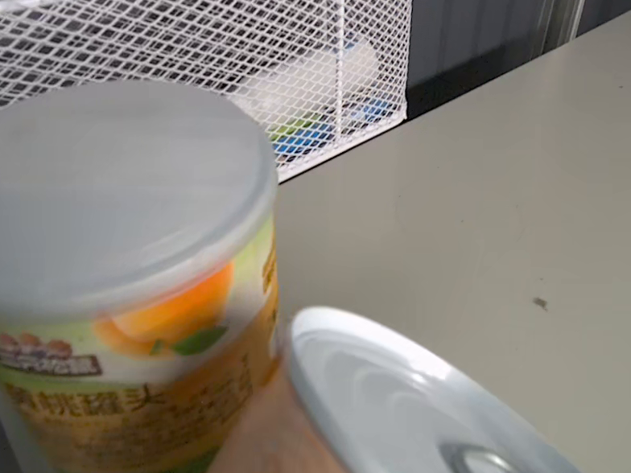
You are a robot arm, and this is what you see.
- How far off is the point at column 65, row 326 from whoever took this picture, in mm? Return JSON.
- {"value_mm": 111}
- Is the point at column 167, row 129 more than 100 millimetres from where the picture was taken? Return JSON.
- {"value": true}
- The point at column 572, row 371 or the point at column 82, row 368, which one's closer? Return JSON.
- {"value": "point at column 82, row 368"}
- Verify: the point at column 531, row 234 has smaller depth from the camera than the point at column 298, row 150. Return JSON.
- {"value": true}
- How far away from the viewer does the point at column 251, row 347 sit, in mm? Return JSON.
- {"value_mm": 142}
